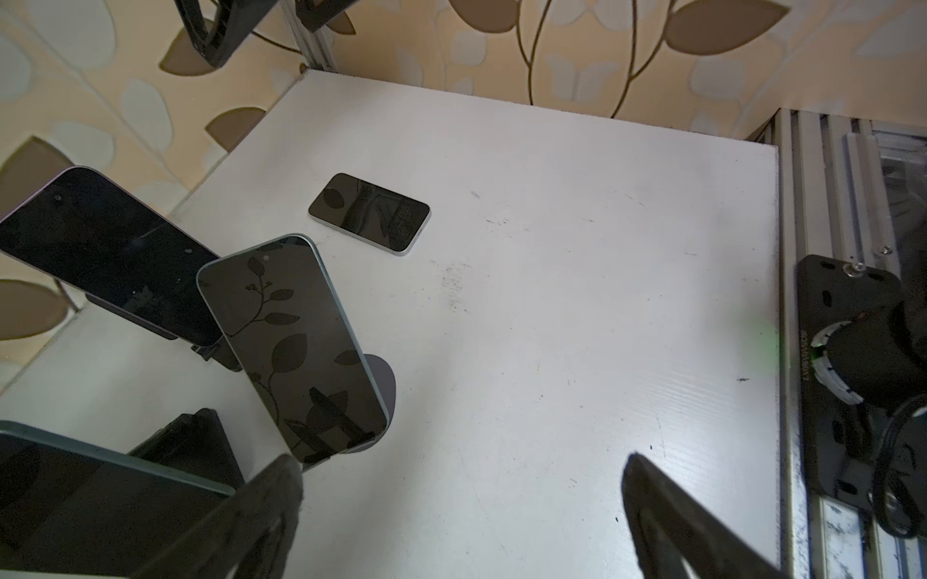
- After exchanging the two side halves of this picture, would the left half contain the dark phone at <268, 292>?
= no
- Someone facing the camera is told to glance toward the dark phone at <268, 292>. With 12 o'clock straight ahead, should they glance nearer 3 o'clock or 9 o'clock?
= 3 o'clock
